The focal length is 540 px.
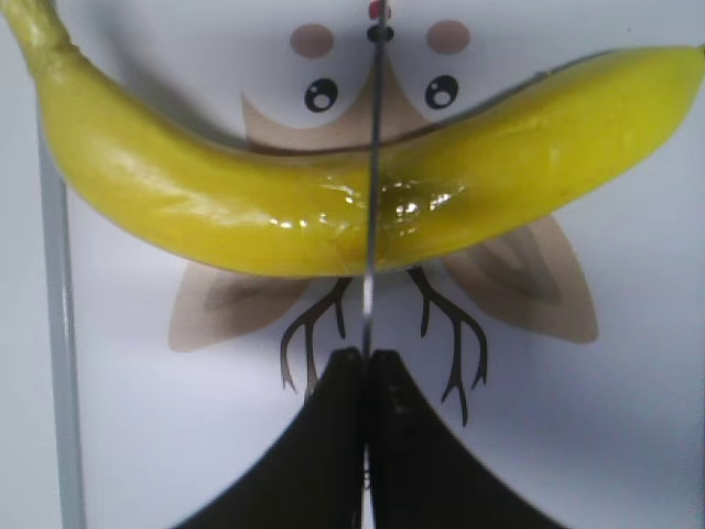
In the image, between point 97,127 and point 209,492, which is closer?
point 97,127

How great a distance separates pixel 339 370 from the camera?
105 millimetres

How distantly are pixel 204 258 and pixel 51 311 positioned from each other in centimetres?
6.8

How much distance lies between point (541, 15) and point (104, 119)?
13.6 cm

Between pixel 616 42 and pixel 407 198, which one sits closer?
pixel 407 198

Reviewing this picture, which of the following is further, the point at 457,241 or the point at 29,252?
the point at 29,252

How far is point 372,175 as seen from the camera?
0.463 ft

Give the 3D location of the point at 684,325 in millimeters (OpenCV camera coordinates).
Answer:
(110, 26, 181)

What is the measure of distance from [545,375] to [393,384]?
0.101 m

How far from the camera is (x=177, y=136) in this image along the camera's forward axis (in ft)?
0.475

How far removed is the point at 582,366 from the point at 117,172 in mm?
154

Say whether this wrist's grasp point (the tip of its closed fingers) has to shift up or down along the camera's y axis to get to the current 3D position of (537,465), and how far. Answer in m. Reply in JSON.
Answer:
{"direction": "down", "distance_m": 0.038}

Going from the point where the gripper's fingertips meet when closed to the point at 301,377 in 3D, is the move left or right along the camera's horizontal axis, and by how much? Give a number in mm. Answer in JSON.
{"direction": "left", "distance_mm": 20}

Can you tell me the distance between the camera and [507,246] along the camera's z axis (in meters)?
0.178

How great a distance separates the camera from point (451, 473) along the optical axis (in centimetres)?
7.3

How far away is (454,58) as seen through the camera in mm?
176

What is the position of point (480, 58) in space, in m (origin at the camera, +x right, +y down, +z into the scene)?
(0.041, -0.060, 0.176)

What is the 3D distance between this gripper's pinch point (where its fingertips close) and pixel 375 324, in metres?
0.059

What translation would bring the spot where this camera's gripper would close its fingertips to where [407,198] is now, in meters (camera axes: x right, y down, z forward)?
(0.011, -0.047, 0.020)

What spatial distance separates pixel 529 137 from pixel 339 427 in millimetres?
93

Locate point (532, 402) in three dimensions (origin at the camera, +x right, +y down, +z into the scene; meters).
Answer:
(0.060, 0.052, 0.181)

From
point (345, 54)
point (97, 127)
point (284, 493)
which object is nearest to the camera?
point (284, 493)

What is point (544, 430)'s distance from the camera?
0.181 metres

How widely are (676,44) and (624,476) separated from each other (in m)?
0.143

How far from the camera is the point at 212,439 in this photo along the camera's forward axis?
17.9cm

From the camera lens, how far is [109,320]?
0.581 ft

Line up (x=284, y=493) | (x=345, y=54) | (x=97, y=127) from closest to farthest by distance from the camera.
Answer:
(x=284, y=493) → (x=97, y=127) → (x=345, y=54)
